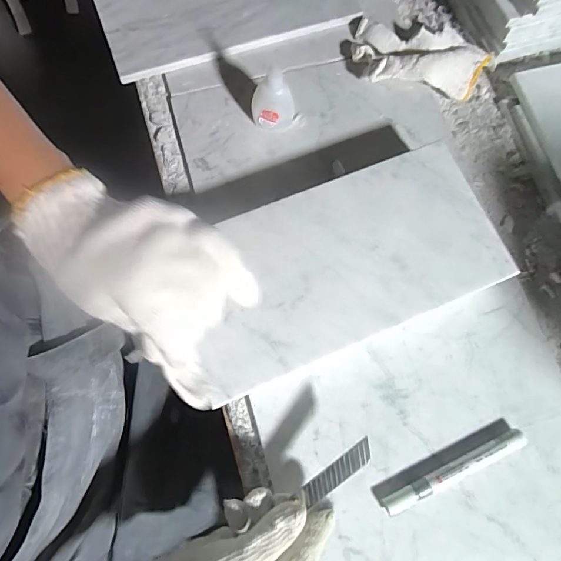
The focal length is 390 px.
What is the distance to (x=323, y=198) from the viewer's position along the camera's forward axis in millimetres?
372

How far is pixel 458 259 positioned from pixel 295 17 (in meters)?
0.35

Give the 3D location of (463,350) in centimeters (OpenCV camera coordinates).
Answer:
(18.3, 7.0, 38.9)

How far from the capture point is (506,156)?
0.47 m

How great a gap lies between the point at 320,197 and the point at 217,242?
0.14 metres

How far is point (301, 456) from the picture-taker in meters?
0.36

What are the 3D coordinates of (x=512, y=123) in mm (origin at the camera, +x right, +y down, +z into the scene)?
(280, -189, 470)

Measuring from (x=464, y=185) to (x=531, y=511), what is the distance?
12.28 inches

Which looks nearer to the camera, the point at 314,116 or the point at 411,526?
the point at 411,526

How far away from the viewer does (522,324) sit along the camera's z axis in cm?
40.6

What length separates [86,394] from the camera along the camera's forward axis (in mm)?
327

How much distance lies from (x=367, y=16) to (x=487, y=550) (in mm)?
594

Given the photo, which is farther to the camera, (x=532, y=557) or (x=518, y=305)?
(x=518, y=305)

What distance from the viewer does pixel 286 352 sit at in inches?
13.01

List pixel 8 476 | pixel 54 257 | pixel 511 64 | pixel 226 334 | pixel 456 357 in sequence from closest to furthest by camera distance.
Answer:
pixel 8 476
pixel 54 257
pixel 226 334
pixel 456 357
pixel 511 64

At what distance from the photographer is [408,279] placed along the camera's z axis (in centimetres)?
35.3

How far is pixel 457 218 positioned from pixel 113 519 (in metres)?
0.44

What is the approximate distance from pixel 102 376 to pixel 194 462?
15.2cm

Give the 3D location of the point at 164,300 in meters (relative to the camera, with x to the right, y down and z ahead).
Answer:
(-0.072, 0.012, 0.241)

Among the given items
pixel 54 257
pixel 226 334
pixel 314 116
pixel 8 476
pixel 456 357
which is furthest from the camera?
pixel 314 116

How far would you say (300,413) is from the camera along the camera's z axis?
1.217 ft

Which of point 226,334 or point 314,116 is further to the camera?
point 314,116

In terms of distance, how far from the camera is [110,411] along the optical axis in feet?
1.17
